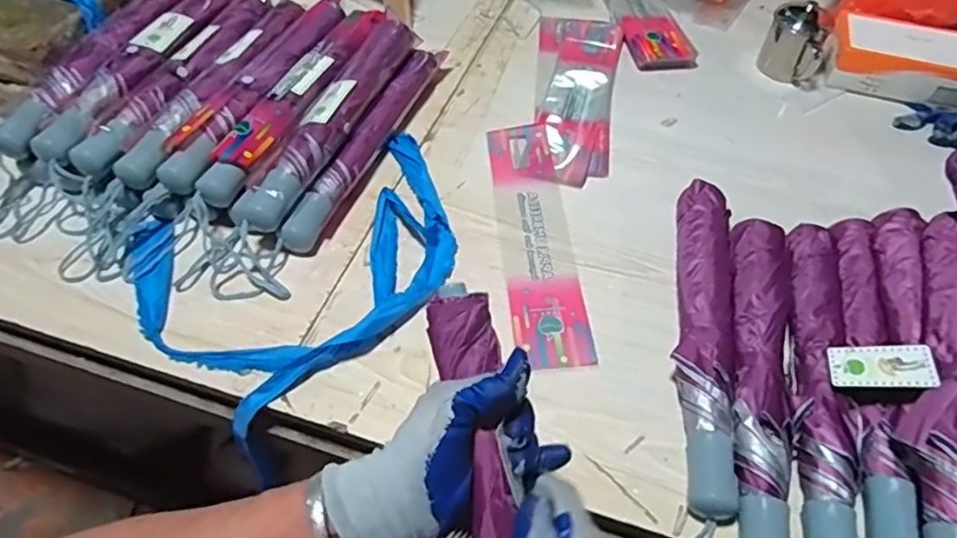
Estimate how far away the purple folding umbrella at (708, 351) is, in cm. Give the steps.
Edge pixels: (698, 180), (706, 520)
Physical span ≈ 32.5 cm
Apparent span = √((706 − 698)² + (520 − 180)²) = 340 px
Focal length ≈ 590 px
Distance = focal length × physical span / apparent span = 590 × 32.5 / 340 = 56.4 cm
